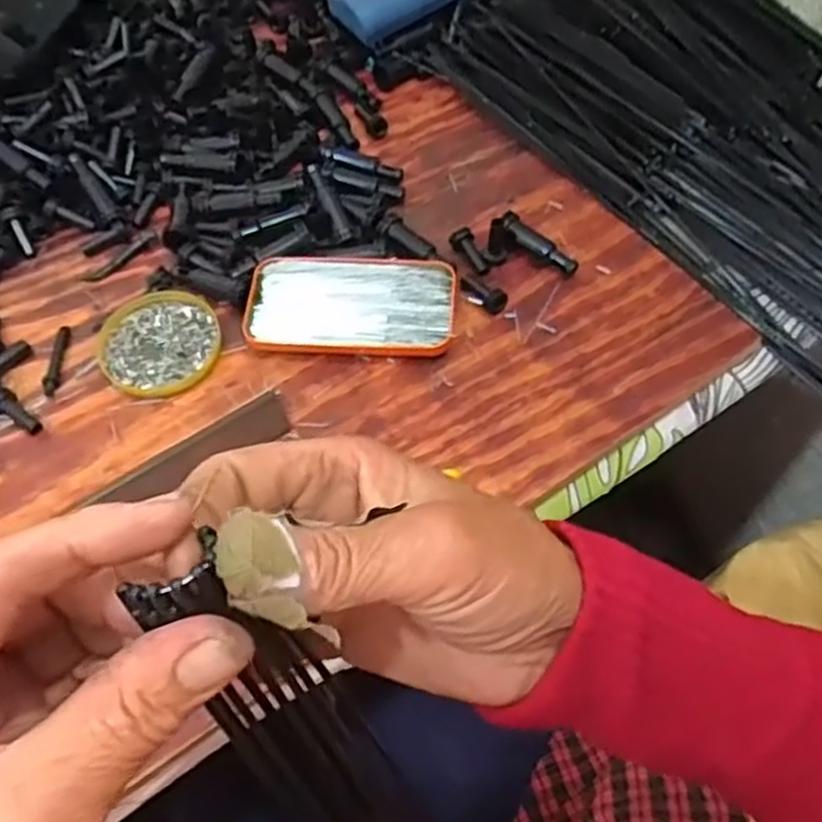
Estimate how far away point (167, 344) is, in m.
0.555
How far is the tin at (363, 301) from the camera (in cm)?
55.7
